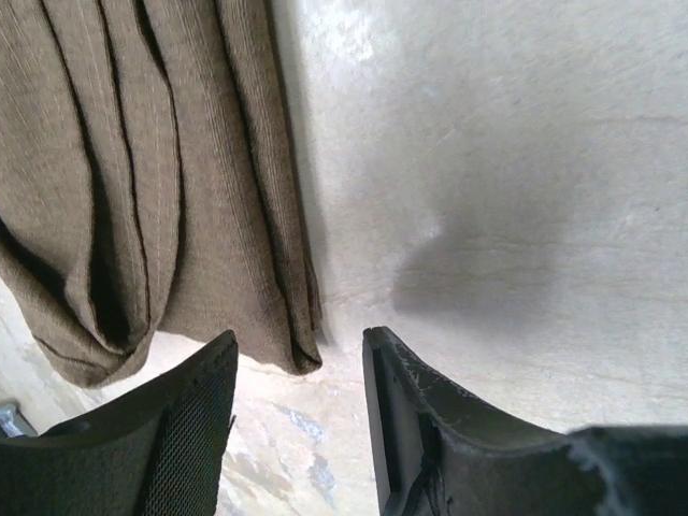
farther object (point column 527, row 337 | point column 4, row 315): point column 4, row 315
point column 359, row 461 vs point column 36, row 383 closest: point column 359, row 461
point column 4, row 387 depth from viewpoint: 37 centimetres
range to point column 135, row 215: 17 centimetres
